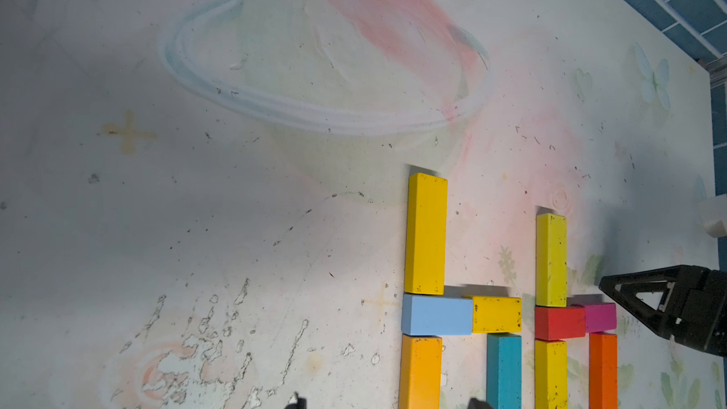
1. Does the end effector have to travel left to line up with the orange leg at column 603, row 376?
Options: No | Yes
No
2. how much left or right till im lined up with the teal leg at column 503, row 378
Options: right: 10.3 cm | left: 10.3 cm
right: 10.3 cm
3. Would the orange leg at column 603, row 376 remain out ahead of the end effector after it moves 8 cm forward?
Options: No | Yes
Yes
4. Forward distance along the approach axis, fingertips to the teal leg at column 503, row 378?
Options: 20.4 cm | 10.9 cm
10.9 cm
